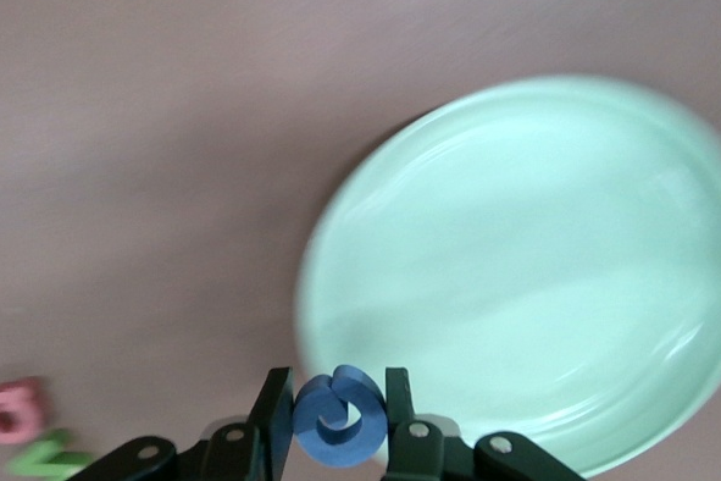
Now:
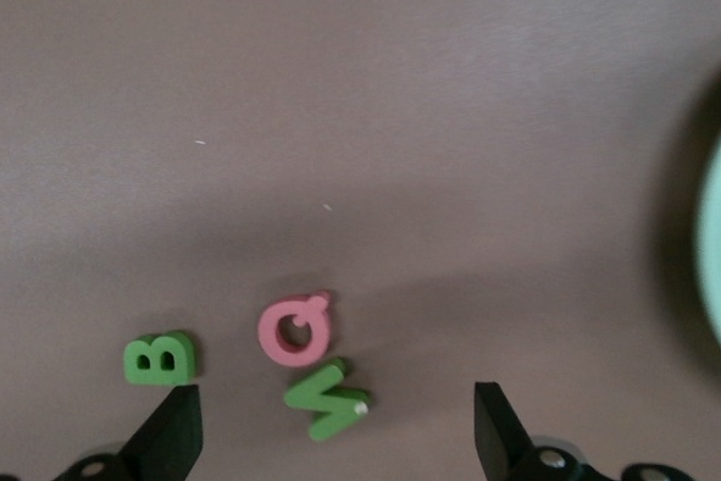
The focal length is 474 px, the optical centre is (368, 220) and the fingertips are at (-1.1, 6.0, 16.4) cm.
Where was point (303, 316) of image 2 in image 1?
[11, 404]
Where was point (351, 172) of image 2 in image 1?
[29, 278]
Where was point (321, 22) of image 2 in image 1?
out of view
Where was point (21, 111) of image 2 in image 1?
out of view
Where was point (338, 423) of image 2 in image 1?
out of view
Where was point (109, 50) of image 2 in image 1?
out of view
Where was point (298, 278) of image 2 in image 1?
[5, 370]
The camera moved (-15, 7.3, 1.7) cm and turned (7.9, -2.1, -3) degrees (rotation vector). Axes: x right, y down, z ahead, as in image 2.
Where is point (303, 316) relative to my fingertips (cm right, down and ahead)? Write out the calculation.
Same point in image 1: (11, 404)
Lens distortion: small
With the camera's turn undone = (11, 404) rotated by (-7.9, 2.1, 3) degrees = (5, 458)
Disparity in x = 5 - 303 = -298 px
Pixels from centre = 5 - 368 = -363 px
Depth = (focal length · move right - pixels from centre · move ahead) / disparity = (474 · (-15) - (-363) · 1.7) / (-298) = (-7110 - (-617.1)) / (-298) = -6492.9 / (-298) = 21.8 cm
Right of the camera = (x - centre x) · depth / focal length = (303 - 368) · 21.8 / 474 = -3.0 cm
Down from the camera = (y - centre y) · depth / focal length = (316 - 220) · 21.8 / 474 = 4.4 cm
Offset = (right, down, depth) - fingertips = (-3.0, 4.4, 21.8) - (-1.1, 6.0, 16.4) = (-1.9, -1.6, 5.4) cm
Would closing now pinch that exact spot? no
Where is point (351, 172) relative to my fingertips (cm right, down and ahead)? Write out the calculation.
Same point in image 1: (29, 278)
Lens distortion: small
With the camera's turn undone = (29, 278) rotated by (-7.9, 2.1, 3) degrees = (43, 326)
Disparity in x = 43 - 351 = -308 px
Pixels from centre = 43 - 368 = -325 px
Depth = (focal length · move right - pixels from centre · move ahead) / disparity = (474 · (-15) - (-325) · 1.7) / (-308) = (-7110 - (-552.5)) / (-308) = -6557.5 / (-308) = 21.3 cm
Right of the camera = (x - centre x) · depth / focal length = (351 - 368) · 21.3 / 474 = -0.8 cm
Down from the camera = (y - centre y) · depth / focal length = (172 - 220) · 21.3 / 474 = -2.2 cm
Offset = (right, down, depth) - fingertips = (-0.8, -2.2, 21.3) - (-1.1, 6.0, 16.4) = (0.3, -8.2, 4.9) cm
Would closing now pinch that exact spot? no
